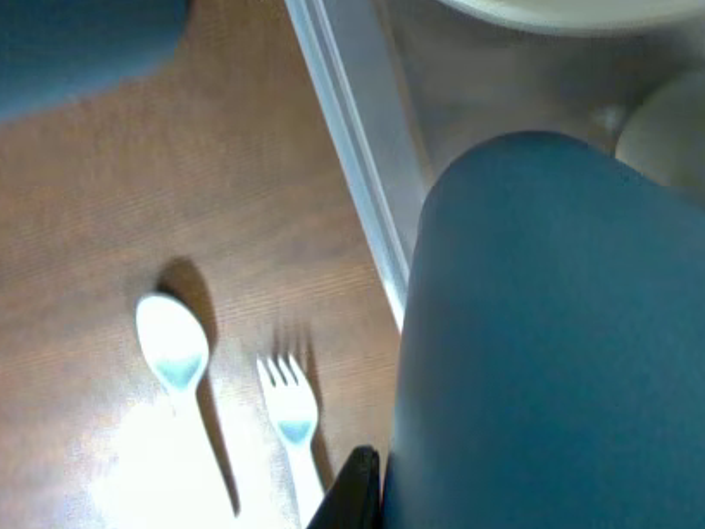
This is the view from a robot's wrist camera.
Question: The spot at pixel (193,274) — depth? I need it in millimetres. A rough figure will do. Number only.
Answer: 276

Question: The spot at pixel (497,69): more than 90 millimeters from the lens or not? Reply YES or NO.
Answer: YES

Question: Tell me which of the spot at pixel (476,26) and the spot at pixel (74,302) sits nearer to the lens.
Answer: spot at pixel (476,26)

